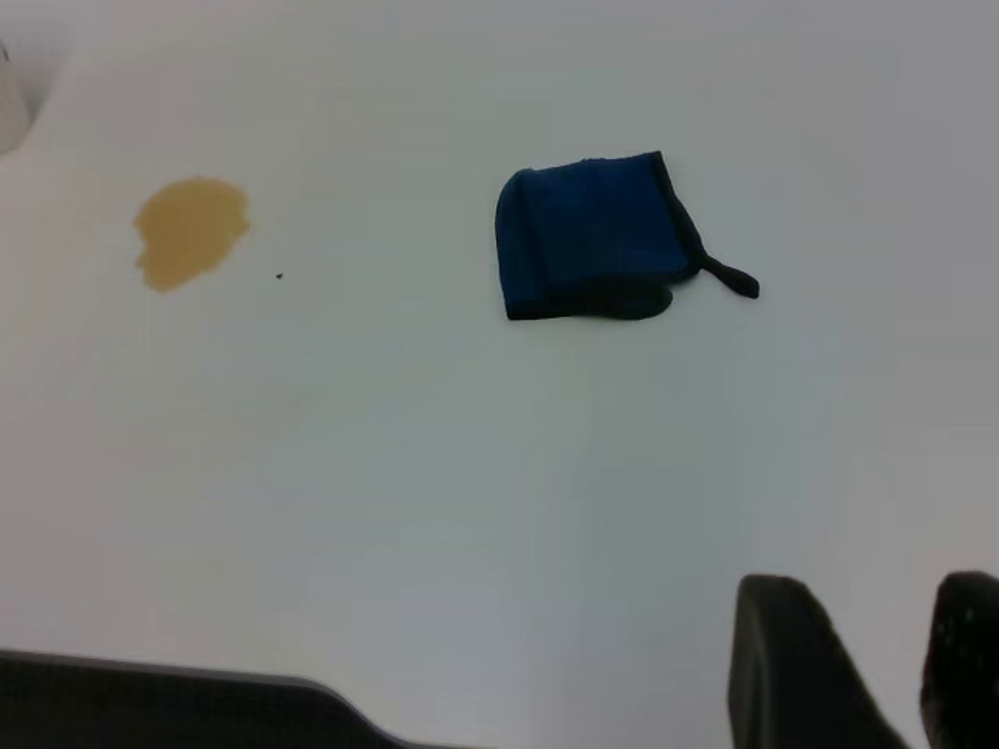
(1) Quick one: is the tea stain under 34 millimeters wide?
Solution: No
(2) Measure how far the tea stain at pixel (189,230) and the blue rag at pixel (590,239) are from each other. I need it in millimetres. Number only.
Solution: 259
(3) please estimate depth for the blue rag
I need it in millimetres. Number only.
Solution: 596
